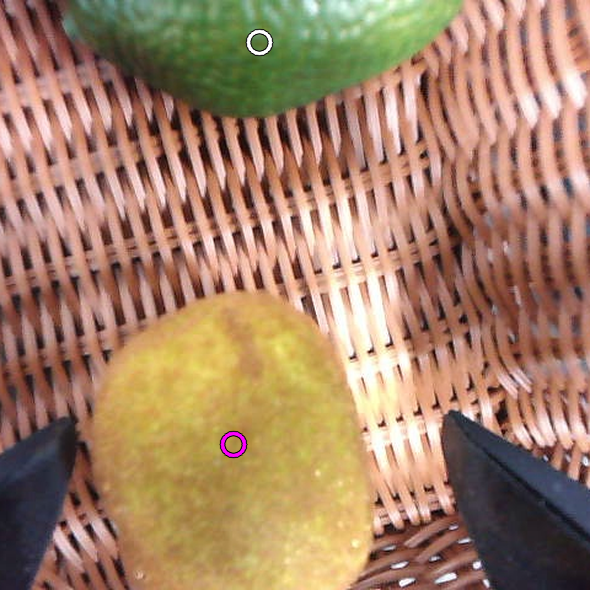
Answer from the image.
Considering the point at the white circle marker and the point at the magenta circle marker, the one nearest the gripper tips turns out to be the point at the magenta circle marker.
